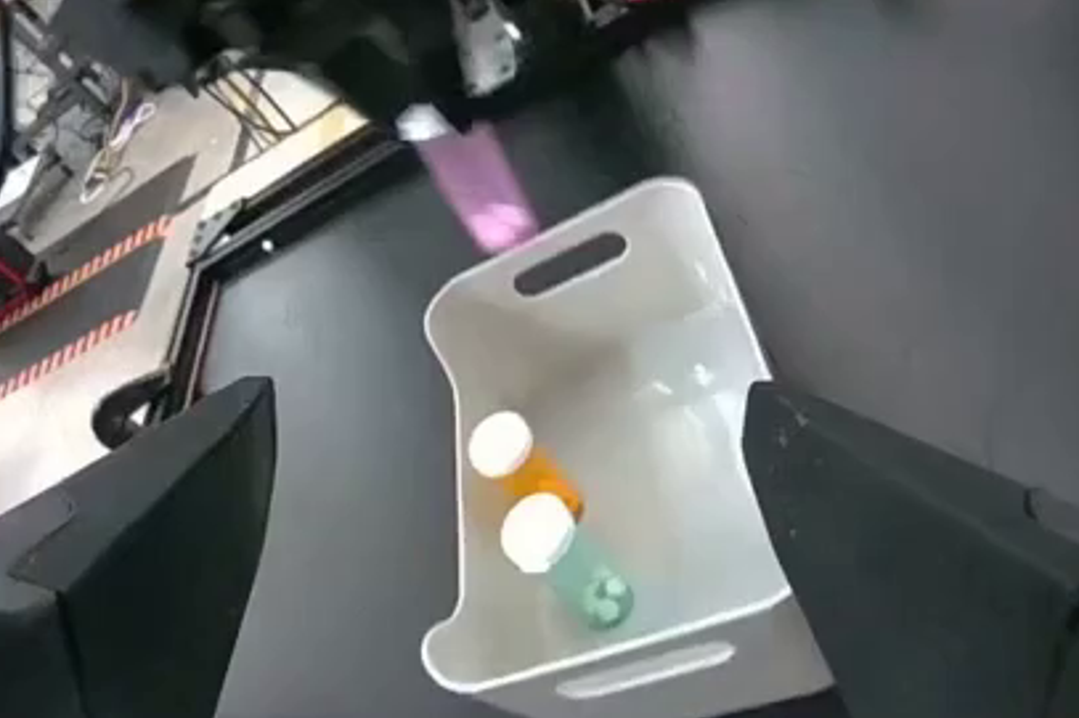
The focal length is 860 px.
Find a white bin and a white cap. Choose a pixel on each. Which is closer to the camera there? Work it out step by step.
White bin: at (621, 359), depth ≈ 42.5 cm
White cap: at (539, 531), depth ≈ 31.5 cm
Comparison: 31.5 < 42.5
Closer to the camera: white cap
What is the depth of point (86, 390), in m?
2.696
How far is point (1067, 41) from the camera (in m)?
0.395
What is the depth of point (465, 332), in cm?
41.4
